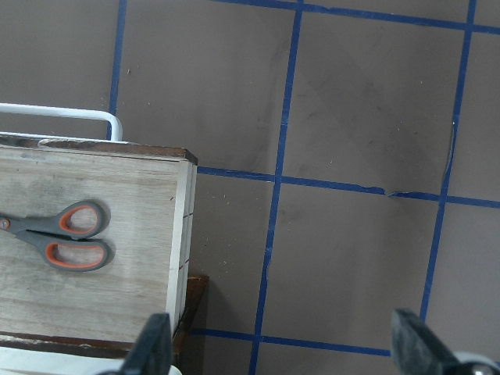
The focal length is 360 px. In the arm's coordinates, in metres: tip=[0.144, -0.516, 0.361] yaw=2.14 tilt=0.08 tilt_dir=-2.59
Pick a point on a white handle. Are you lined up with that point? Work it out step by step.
White handle: at (5, 107)
Going straight down, the gripper lands at: (262, 223)
Gap right in the picture ≈ -0.264 m
Gap up in the picture ≈ 0.144 m
Picture right, in the arm's axes = (cos(yaw), sin(yaw)) = (cos(2.14), sin(2.14)) = (-0.539, 0.842)
Picture up, in the arm's axes = (-sin(yaw), cos(yaw)) = (-0.842, -0.539)
Move = gap right · picture right + gap up · picture up = -0.264 · (-0.539, 0.842) + 0.144 · (-0.842, -0.539) = (0.021, -0.300) m
Target = tip + move = (0.144, -0.516) + (0.021, -0.300) = (0.165, -0.816) m
Distance to move = √(0.021² + (-0.300)²) = 0.301 m
Lined up (within 0.02 m)? 0.301 ≥ 0.02, so no
